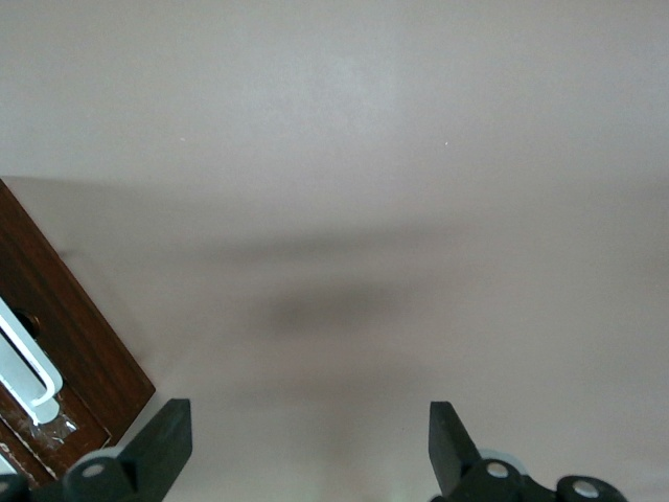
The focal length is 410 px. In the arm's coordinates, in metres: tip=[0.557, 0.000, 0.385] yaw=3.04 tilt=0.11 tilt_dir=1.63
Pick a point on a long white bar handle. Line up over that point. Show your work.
Long white bar handle: pixel (33, 391)
Where the gripper would land: (320, 216)
Error right in the image ≈ -0.265 m
Error up in the image ≈ -0.123 m
Image right, in the arm's axes = (cos(yaw), sin(yaw)) = (cos(3.04), sin(3.04)) = (-0.995, 0.101)
Image up, in the arm's axes = (-sin(yaw), cos(yaw)) = (-0.101, -0.995)
Move = error right × image right + error up × image up = -0.265 × (-0.995, 0.101) + (-0.123) × (-0.101, -0.995) = (0.276, 0.096) m
New position = tip + move = (0.557, 0.000) + (0.276, 0.096) = (0.833, 0.096) m
Distance to move = √(0.276² + 0.096²) = 0.292 m
Already lined up (within 0.02 m)? 0.292 ≥ 0.02, so no
